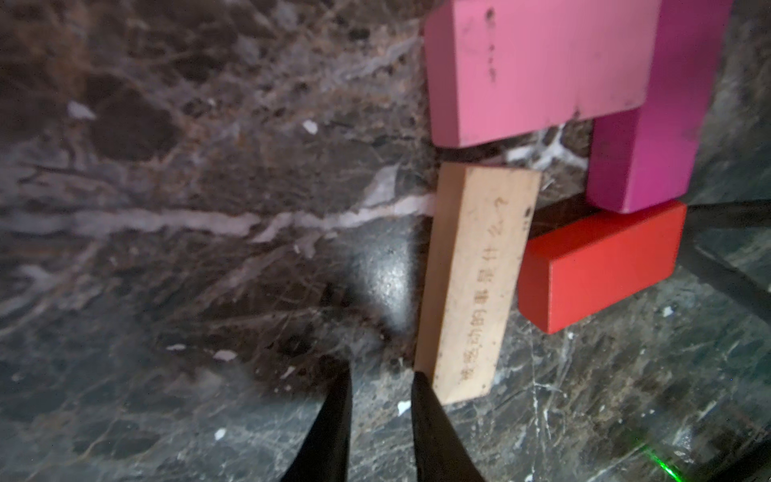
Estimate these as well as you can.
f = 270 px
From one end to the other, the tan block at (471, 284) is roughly 2.9 inches.
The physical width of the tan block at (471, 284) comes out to 1.1 inches.
